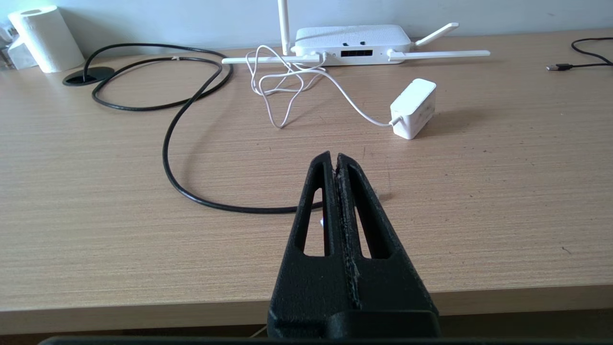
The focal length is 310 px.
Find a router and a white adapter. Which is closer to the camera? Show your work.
Router: pixel (351, 40), depth ~ 57.4 cm
White adapter: pixel (414, 109), depth ~ 35.2 cm
Depths: 35.2 < 57.4
Answer: white adapter
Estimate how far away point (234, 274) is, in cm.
25.2
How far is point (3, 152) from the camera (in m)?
0.406
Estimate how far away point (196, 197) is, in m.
0.313
